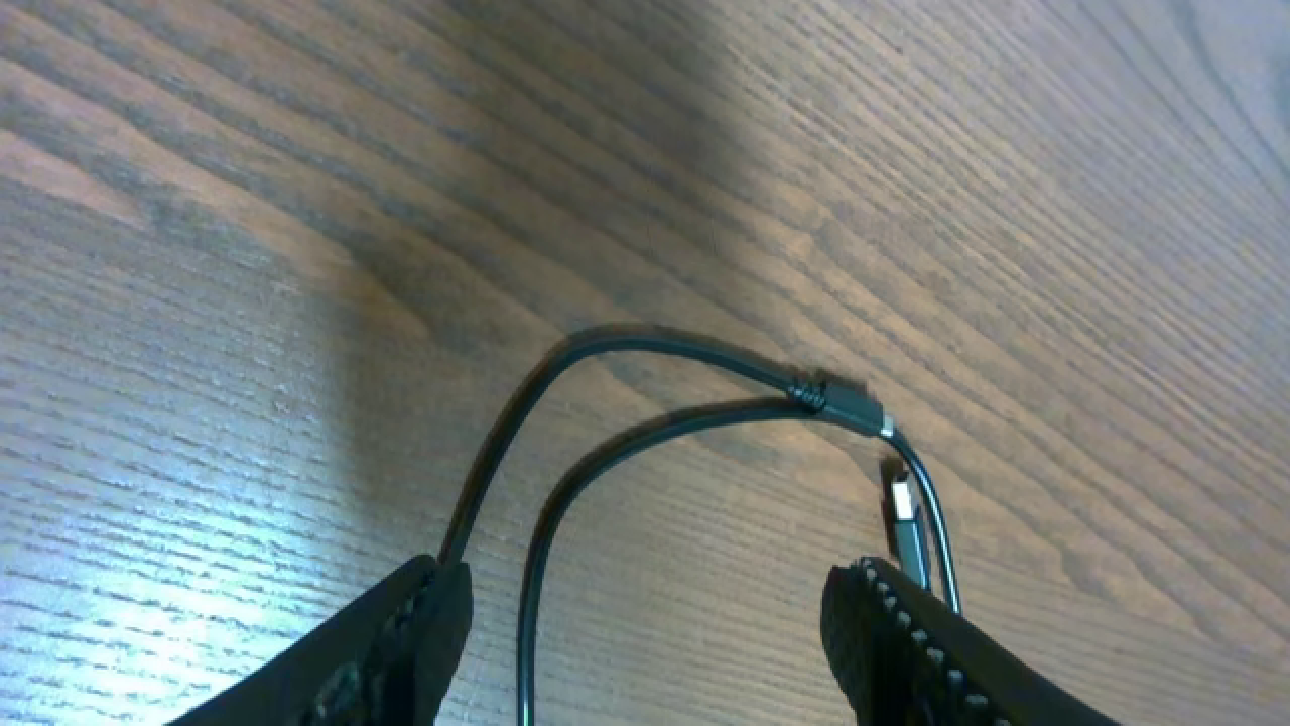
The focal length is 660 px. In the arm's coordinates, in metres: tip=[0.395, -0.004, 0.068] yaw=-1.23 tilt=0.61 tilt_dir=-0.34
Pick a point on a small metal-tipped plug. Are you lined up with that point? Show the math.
Small metal-tipped plug: pixel (857, 410)
Going straight down, the gripper lands at: (520, 496)
Offset right in the image ≈ 0.103 m
Offset up in the image ≈ 0.021 m
Image right, in the arm's axes = (cos(yaw), sin(yaw)) = (cos(-1.23), sin(-1.23)) = (0.334, -0.942)
Image up, in the arm's axes = (-sin(yaw), cos(yaw)) = (0.942, 0.334)
Move = offset right × image right + offset up × image up = 0.103 × (0.334, -0.942) + 0.021 × (0.942, 0.334) = (0.054, -0.090) m
New position = tip + move = (0.395, -0.004) + (0.054, -0.090) = (0.449, -0.094) m
Distance to move = √(0.054² + (-0.090)²) = 0.105 m
Lined up (within 0.02 m)? 0.105 ≥ 0.02, so no
